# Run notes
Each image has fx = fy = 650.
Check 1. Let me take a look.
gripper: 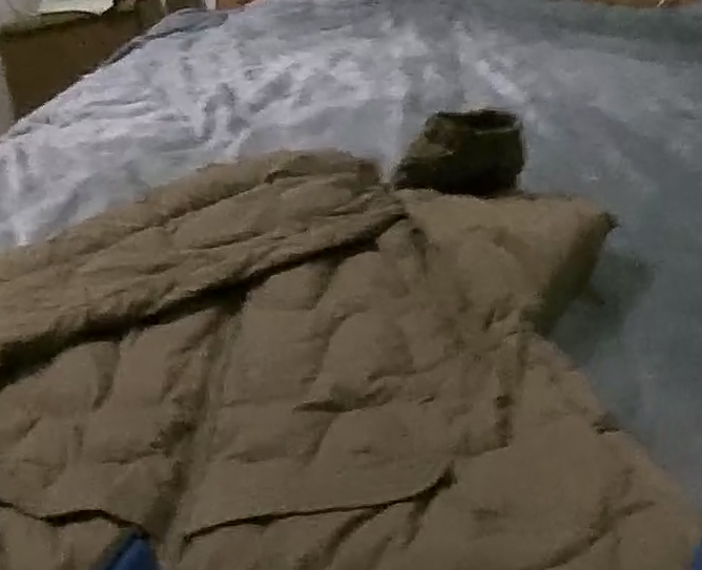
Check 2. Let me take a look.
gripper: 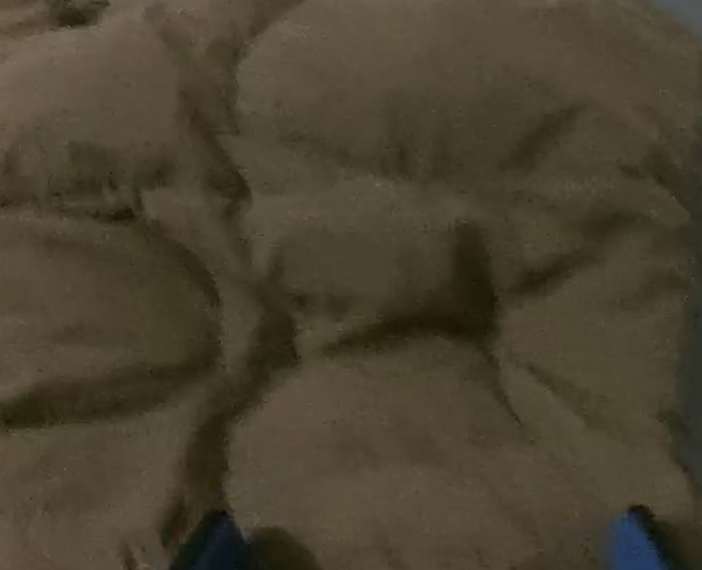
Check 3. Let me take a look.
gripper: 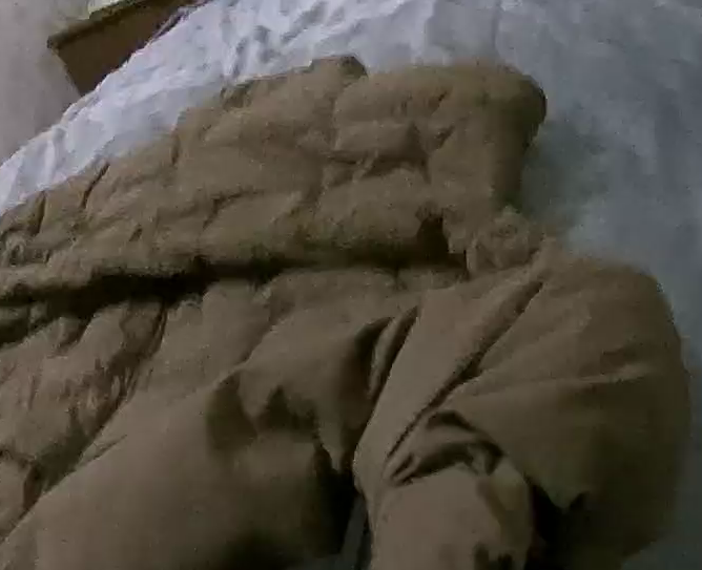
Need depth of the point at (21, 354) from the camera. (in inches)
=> 16.6 inches
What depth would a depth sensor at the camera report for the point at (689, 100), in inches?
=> 17.3 inches
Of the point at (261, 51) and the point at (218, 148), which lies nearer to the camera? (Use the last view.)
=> The point at (218, 148)
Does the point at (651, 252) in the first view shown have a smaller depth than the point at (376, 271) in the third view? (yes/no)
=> No
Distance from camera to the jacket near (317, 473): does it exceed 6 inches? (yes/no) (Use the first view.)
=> Yes
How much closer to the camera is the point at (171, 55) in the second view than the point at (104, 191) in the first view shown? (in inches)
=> 24.0 inches
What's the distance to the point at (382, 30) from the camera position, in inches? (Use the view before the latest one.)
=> 6.3 inches
